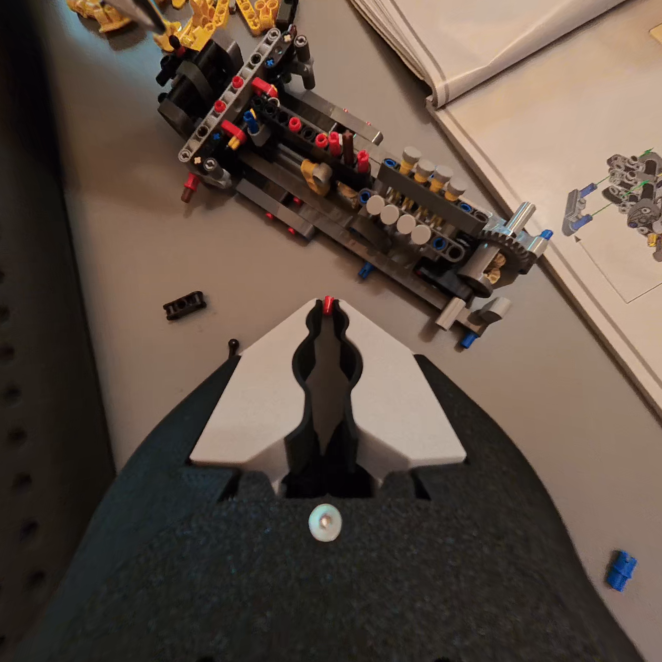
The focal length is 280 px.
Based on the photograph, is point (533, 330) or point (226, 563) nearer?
point (226, 563)

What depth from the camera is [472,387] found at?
5.59 inches

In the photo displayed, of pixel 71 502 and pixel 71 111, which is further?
pixel 71 111

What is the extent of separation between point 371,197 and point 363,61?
12.3cm

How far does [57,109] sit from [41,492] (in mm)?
242

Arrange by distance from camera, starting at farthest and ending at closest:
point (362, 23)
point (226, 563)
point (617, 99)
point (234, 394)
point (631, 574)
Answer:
point (362, 23), point (617, 99), point (631, 574), point (234, 394), point (226, 563)

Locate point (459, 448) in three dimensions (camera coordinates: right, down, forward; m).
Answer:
(0.030, 0.028, 0.066)

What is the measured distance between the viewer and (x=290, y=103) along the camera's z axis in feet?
0.54

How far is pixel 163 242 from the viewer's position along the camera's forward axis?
6.68 inches

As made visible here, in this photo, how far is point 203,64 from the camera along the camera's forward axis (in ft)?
0.50

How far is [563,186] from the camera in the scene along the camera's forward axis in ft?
0.49

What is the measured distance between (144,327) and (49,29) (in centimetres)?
23.9

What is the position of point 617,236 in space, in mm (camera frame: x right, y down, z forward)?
(147, -48, 143)

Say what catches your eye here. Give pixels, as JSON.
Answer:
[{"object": "small red pin", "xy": [327, 305]}]

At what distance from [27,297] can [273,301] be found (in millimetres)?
132

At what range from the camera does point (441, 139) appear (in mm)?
163

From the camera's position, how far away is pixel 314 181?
0.14 meters

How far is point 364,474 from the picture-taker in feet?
0.46
